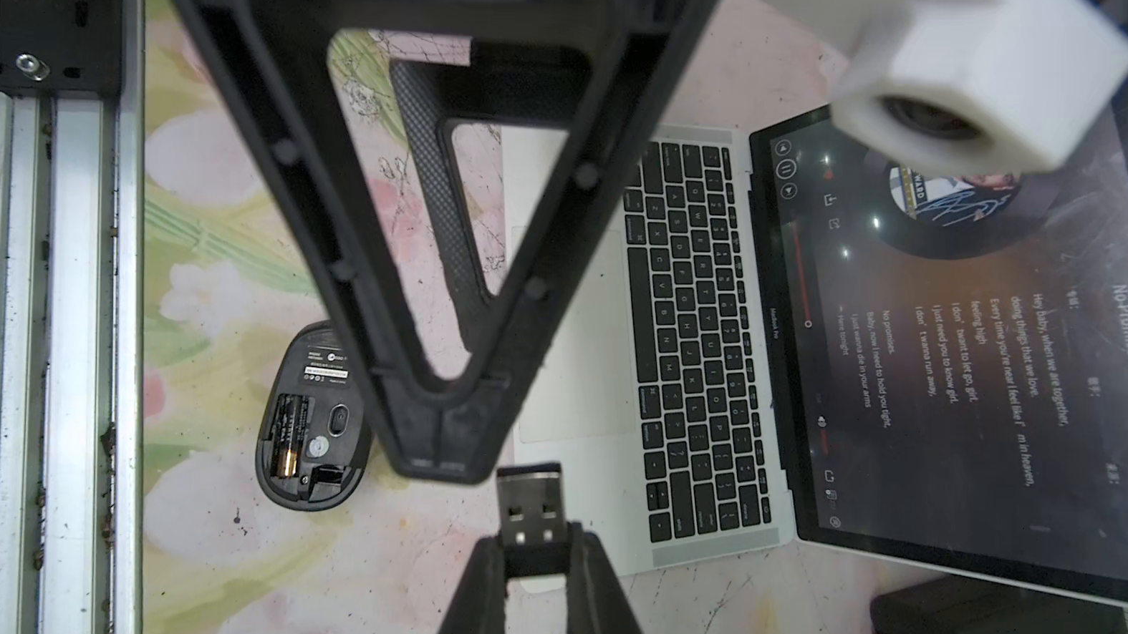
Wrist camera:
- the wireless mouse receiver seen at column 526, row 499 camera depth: 8.9 cm
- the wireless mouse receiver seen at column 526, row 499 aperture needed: 1.2 cm
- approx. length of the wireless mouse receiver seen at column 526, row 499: 2.0 cm
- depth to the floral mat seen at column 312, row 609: 27.5 cm
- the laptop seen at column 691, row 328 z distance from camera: 36.3 cm
